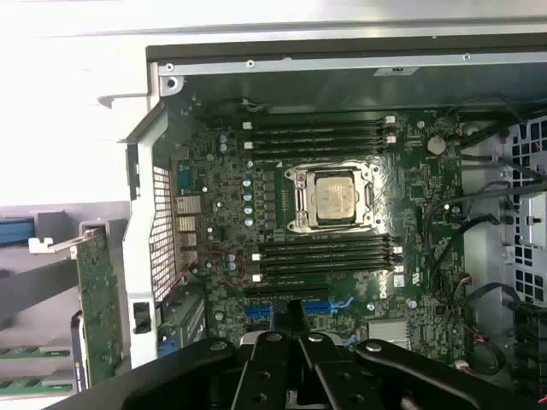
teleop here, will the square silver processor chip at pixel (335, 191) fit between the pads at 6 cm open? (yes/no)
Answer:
Yes.
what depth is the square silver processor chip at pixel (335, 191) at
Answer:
About 35 cm.
